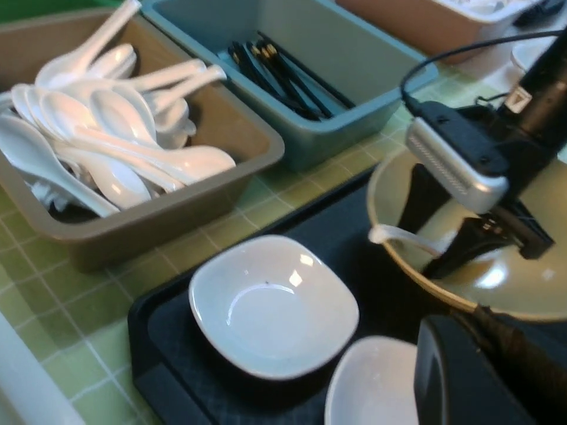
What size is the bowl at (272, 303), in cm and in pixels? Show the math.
Actual size ≈ 12.6 cm
Opposite edges: (226, 250), (319, 366)
Size in pixels = √((319 - 226)² + (366 - 250)²) = 149 px
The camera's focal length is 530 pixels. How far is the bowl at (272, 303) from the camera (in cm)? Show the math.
Distance = focal length · actual size / size in pixels = 530 · 12.6 / 149 = 44.8 cm
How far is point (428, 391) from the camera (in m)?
0.107
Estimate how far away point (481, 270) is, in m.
0.499
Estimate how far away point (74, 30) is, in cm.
59.8
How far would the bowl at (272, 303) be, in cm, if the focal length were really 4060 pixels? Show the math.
Distance = focal length · actual size / size in pixels = 4060 · 12.6 / 149 = 343.3 cm
